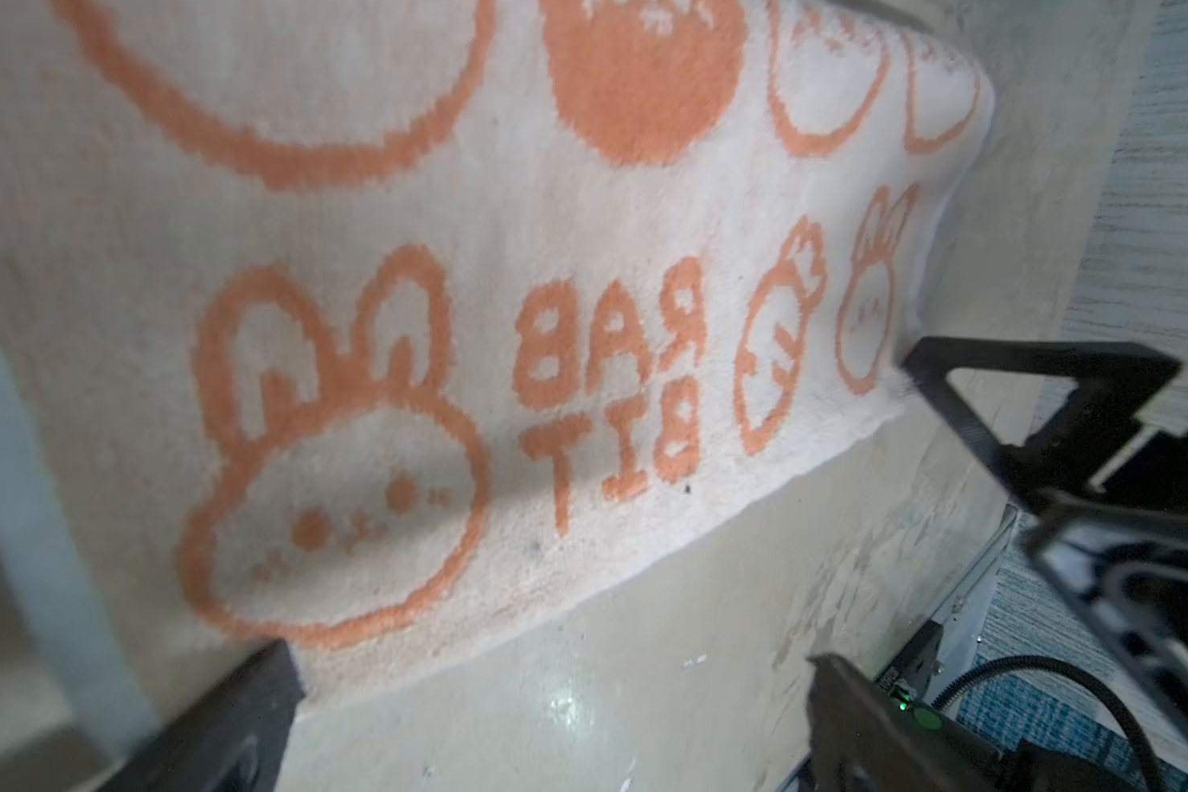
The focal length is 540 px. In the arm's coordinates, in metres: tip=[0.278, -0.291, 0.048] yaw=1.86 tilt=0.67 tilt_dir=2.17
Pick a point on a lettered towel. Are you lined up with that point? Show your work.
Lettered towel: pixel (442, 222)
Going straight down, the gripper lands at: (474, 612)
Offset right in the image ~ -0.005 m
Offset up in the image ~ 0.074 m
Image right, in the arm's axes = (cos(yaw), sin(yaw)) = (cos(1.86), sin(1.86)) = (-0.285, 0.958)
Image up, in the arm's axes = (-sin(yaw), cos(yaw)) = (-0.958, -0.285)
Move = offset right * image right + offset up * image up = -0.005 * (-0.285, 0.958) + 0.074 * (-0.958, -0.285) = (-0.069, -0.026) m
Target = tip + move = (0.278, -0.291) + (-0.069, -0.026) = (0.209, -0.317) m
Distance to move = sqrt((-0.069)**2 + (-0.026)**2) = 0.074 m
Lined up (within 0.02 m)? 0.074 >= 0.02, so no
